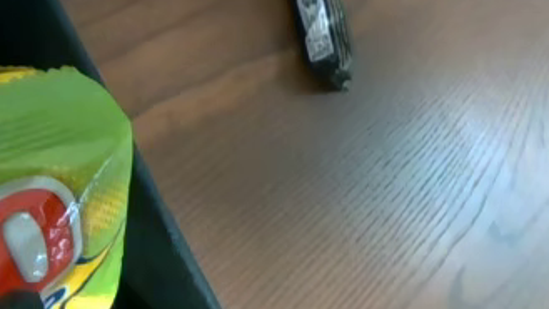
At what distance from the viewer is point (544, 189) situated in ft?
1.57

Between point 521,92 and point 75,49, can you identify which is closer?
point 75,49

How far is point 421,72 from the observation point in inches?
14.68

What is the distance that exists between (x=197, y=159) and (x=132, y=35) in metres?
0.06

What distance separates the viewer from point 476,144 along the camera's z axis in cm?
41.1

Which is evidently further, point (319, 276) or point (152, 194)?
point (319, 276)

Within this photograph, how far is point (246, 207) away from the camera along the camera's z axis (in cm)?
26.5

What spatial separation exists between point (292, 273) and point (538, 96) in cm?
33.5

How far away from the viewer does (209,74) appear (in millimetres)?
259

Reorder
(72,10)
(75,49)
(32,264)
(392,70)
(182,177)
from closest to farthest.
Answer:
(32,264)
(75,49)
(72,10)
(182,177)
(392,70)

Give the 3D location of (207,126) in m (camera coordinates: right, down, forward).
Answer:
(-0.031, -0.014, 0.255)

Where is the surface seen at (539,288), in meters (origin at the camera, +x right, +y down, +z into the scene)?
(0.222, 0.112, 0.451)

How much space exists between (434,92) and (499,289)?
0.16 metres

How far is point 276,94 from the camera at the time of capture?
28.5cm

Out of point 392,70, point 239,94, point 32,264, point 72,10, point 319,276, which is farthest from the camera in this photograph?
point 392,70

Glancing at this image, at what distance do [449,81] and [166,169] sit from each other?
244 mm

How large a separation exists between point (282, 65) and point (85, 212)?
18.8 centimetres

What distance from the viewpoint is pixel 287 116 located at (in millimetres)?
289

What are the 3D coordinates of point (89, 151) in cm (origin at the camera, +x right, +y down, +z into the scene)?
(-4.0, -0.1, 11.9)

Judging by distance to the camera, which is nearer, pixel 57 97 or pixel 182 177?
pixel 57 97

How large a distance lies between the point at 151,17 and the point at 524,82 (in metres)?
0.36

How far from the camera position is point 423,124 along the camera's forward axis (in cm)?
36.7

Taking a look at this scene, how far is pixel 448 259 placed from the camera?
36.9 centimetres
